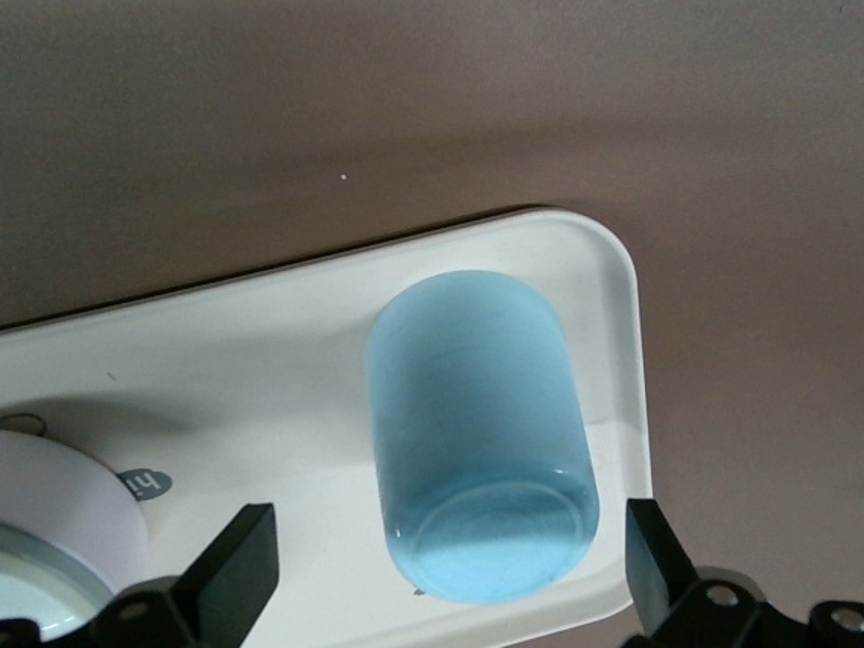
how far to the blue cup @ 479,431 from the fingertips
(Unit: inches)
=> 1.3
